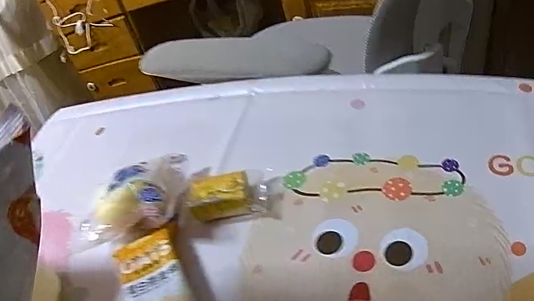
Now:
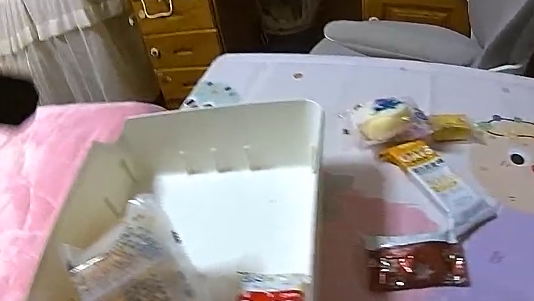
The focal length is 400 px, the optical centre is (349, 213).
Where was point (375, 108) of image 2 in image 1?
[111, 185]
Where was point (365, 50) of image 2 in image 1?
[187, 78]
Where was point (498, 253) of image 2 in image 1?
out of view
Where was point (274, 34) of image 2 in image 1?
hidden
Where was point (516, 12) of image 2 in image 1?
out of view
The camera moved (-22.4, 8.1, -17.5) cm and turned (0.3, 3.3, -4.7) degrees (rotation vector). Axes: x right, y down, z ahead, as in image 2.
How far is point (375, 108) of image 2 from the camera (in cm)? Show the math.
In image 1: (111, 185)
Lens distortion: too large to triangulate
Depth ≈ 43.1 cm
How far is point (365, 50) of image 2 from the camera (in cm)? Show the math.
In image 1: (187, 78)
Lens distortion: too large to triangulate
Depth ≈ 57.2 cm
